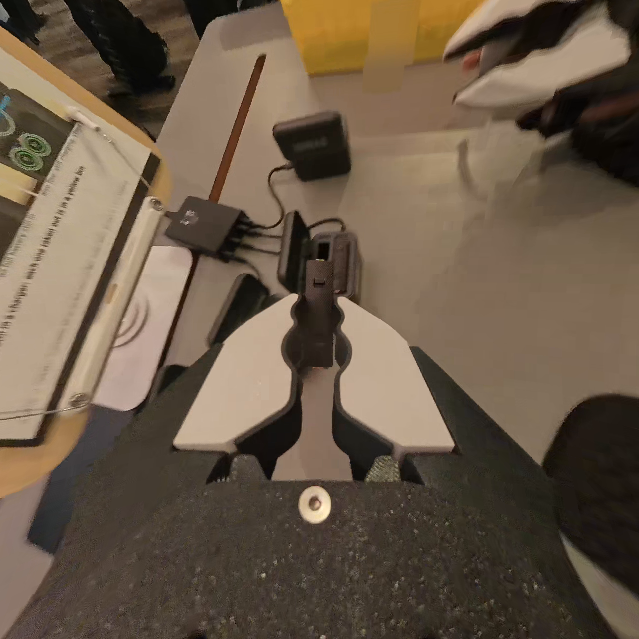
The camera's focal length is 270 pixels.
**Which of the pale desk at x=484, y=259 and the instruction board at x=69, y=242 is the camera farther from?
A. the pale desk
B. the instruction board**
A. the pale desk

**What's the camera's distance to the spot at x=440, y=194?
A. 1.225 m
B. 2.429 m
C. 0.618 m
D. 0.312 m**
D. 0.312 m

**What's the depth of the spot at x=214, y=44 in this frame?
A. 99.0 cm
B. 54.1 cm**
B. 54.1 cm

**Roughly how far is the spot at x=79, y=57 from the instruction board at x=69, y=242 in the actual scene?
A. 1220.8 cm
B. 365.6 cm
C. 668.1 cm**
B. 365.6 cm

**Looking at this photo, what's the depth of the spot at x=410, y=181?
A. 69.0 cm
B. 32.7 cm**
B. 32.7 cm

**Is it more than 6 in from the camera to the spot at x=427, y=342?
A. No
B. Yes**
B. Yes

